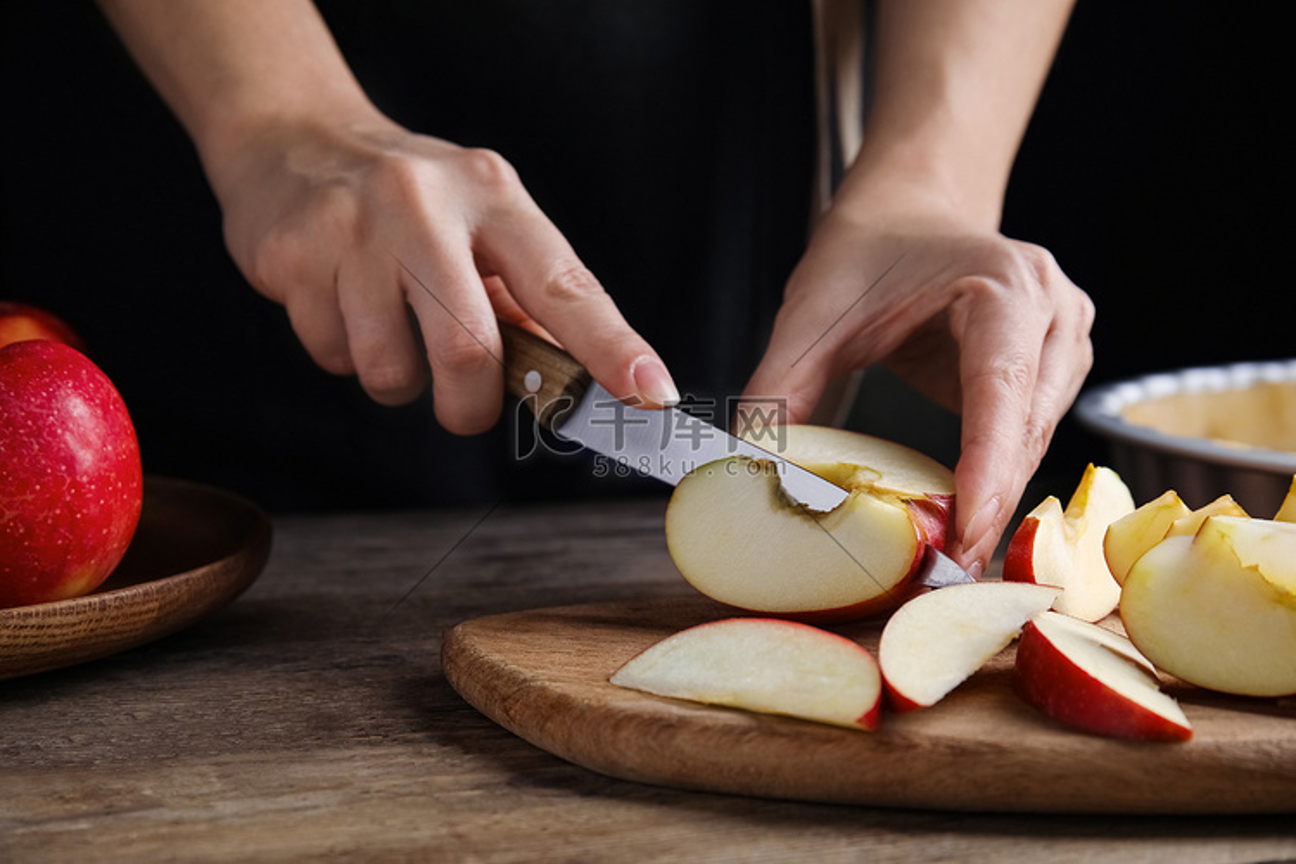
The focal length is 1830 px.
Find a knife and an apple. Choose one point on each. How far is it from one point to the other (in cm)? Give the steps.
Knife: pixel (655, 432), depth ≈ 50.5 cm
Apple: pixel (800, 540), depth ≈ 48.8 cm
Gap in the image plane ≈ 4.8 cm
Depth gap = 50.5 − 48.8 = 1.7 cm
Straight-line distance = √(gap in the image plane² + depth gap²) = √(4.8² + 1.7²) = 5.1 cm
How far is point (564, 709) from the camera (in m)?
0.436
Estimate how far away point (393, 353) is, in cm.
54.3
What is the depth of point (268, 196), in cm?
55.6
